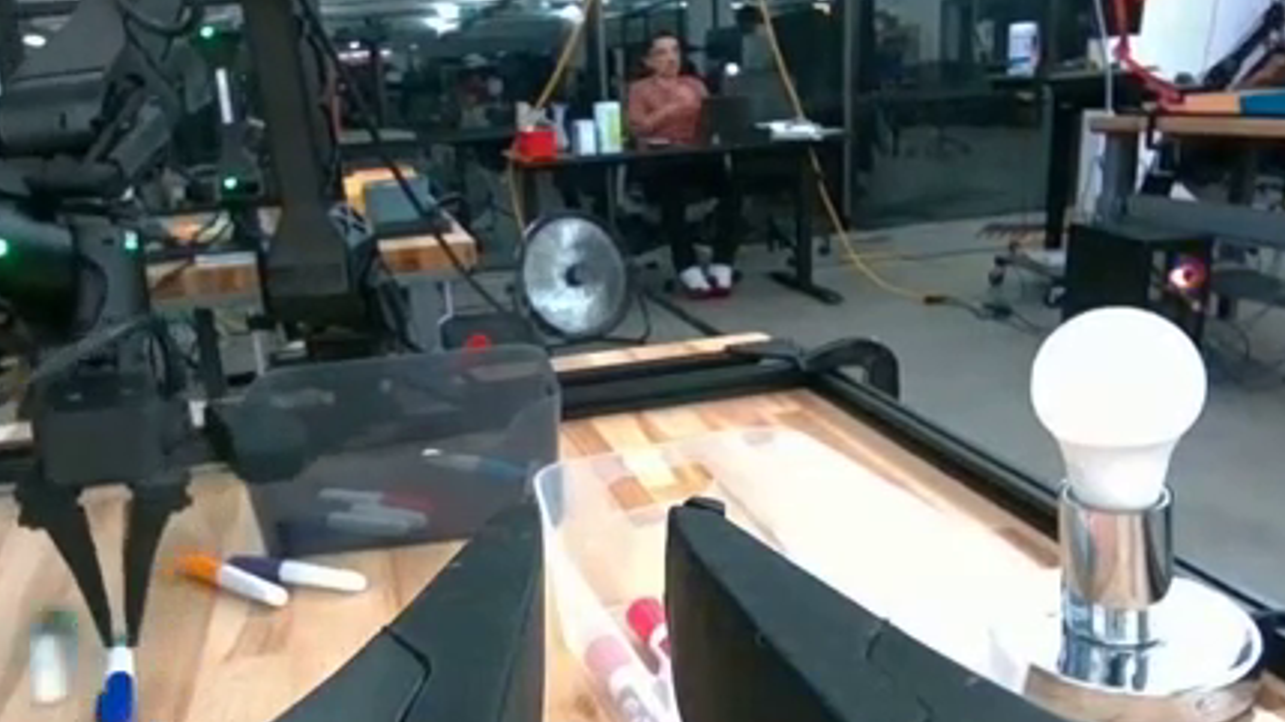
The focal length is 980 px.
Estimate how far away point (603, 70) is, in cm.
396.7
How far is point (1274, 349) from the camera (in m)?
3.33
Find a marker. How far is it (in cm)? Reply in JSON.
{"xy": [289, 573], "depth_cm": 54.2}
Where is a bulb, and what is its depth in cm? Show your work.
Position in the image: (1115, 366)
Edge pixels: (1070, 484), (1152, 314)
Apparent span = √((1152 - 1070)² + (484 - 314)²) = 189 px
Actual span ≈ 7.1 cm
Depth = focal length · actual span / apparent span = 980 · 7.1 / 189 = 36.8 cm
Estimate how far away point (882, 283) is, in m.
4.53
